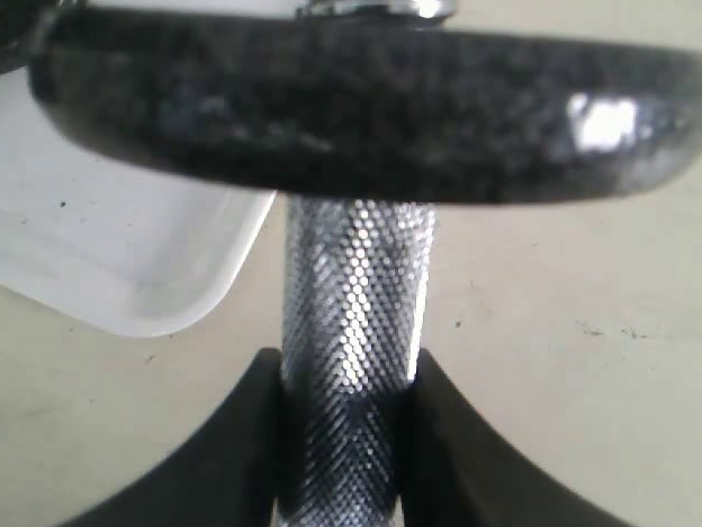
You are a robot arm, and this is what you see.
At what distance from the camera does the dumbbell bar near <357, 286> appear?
8.8 centimeters
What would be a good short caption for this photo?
Gripper at a knurled metal bar
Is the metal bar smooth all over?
No, it has a bumpy, knurled texture.
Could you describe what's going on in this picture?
A gripper with two dark fingers is at a shiny metal bar with a textured, knurled surface. A glossy black rounded piece crosses in front of the bar near the top. Behind them are a pale, lightly marked surface and part of a white tray-like object with a rounded corner.
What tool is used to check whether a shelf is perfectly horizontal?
A spirit level
